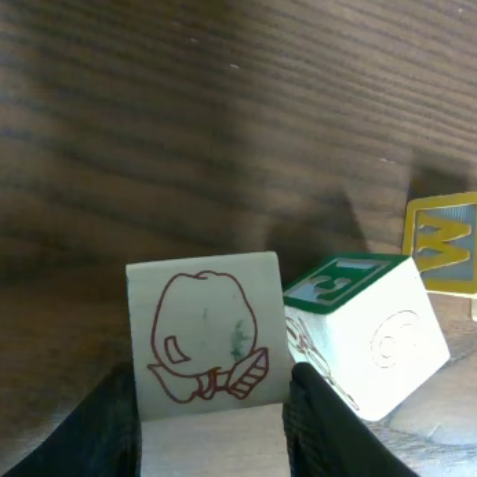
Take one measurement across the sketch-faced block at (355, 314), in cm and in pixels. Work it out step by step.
True size ≈ 4.0 cm
Edge pixels: (323, 263), (408, 395)
Size in the image = √((408 - 323)² + (395 - 263)²) = 157 px
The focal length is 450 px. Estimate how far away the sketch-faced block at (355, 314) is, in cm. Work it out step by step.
Distance from the camera = focal length · true size / size in the image = 450 · 4.0 / 157 = 11.5 cm
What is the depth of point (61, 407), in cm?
10.7
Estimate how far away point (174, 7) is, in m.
0.120
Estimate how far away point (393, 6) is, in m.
0.151
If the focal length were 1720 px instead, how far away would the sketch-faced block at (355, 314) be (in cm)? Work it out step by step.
Distance from the camera = focal length · true size / size in the image = 1720 · 4.0 / 157 = 43.8 cm
